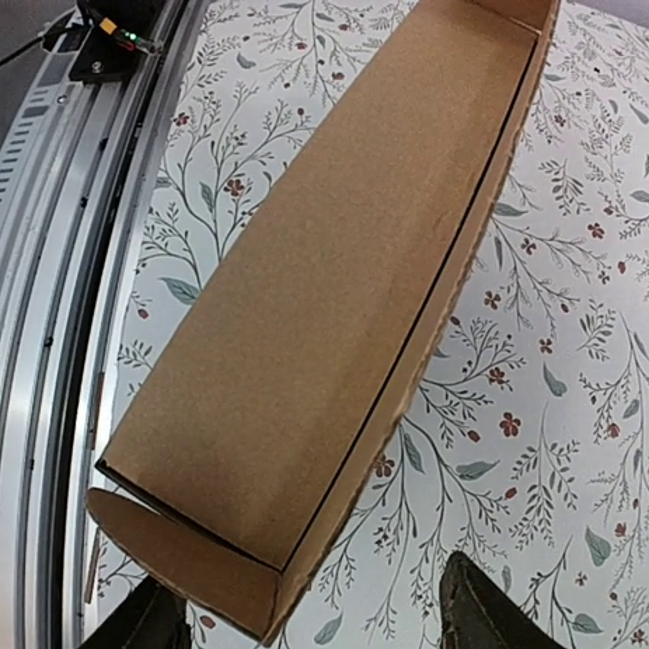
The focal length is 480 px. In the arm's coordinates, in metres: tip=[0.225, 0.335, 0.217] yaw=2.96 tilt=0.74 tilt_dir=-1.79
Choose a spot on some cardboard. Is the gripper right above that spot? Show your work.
Cardboard: pixel (247, 440)
Going straight down, the gripper lands at: (300, 516)
Error right in the image ≈ -0.016 m
Error up in the image ≈ 0.034 m
Image right, in the arm's axes = (cos(yaw), sin(yaw)) = (cos(2.96), sin(2.96)) = (-0.984, 0.181)
Image up, in the arm's axes = (-sin(yaw), cos(yaw)) = (-0.181, -0.984)
Move = error right × image right + error up × image up = -0.016 × (-0.984, 0.181) + 0.034 × (-0.181, -0.984) = (0.010, -0.036) m
Goal = tip + move = (0.225, 0.335) + (0.010, -0.036) = (0.235, 0.299) m
Length of the move = √(0.010² + (-0.036)²) = 0.037 m
Lined up (within 0.02 m)? 0.037 ≥ 0.02, so no
